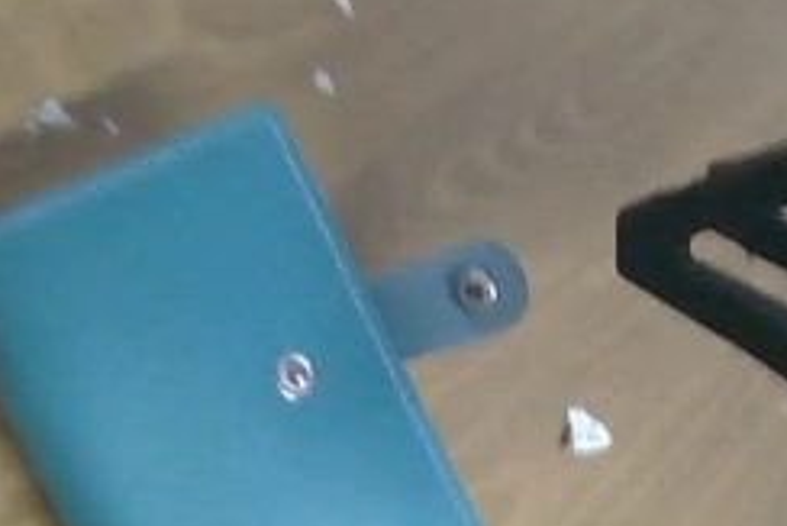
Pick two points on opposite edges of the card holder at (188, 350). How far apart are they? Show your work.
True size ≈ 10.9 cm
Edge pixels: (49, 499), (508, 249)
Size in pixels = √((508 − 49)² + (499 − 249)²) = 523 px
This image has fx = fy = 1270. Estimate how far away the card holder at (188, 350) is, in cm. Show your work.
Depth = focal length × true size ÷ size in pixels = 1270 × 10.9 ÷ 523 = 26.5 cm
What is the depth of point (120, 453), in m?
0.237
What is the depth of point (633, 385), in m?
0.373
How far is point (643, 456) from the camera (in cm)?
37.0
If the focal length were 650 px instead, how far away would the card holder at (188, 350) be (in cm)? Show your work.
Depth = focal length × true size ÷ size in pixels = 650 × 10.9 ÷ 523 = 13.5 cm
